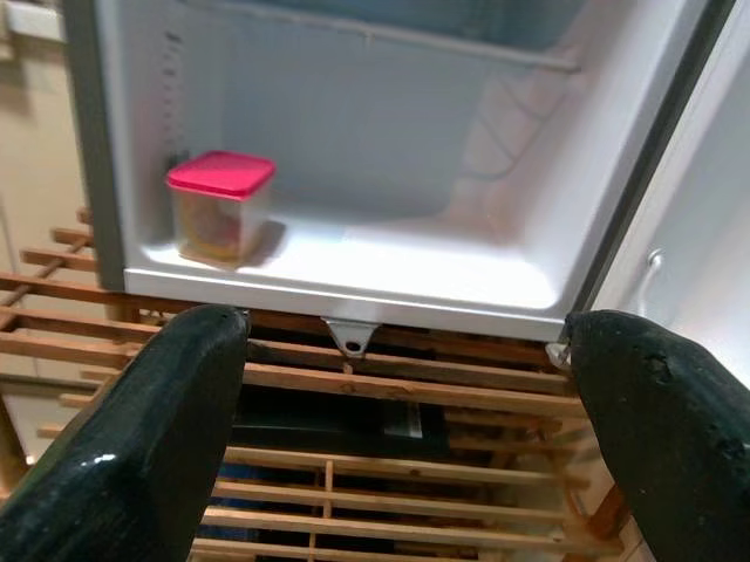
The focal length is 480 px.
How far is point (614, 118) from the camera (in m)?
0.356
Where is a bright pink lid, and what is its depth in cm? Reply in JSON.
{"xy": [219, 172], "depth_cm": 39.1}
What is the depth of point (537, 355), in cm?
43.2
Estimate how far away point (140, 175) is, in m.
0.358
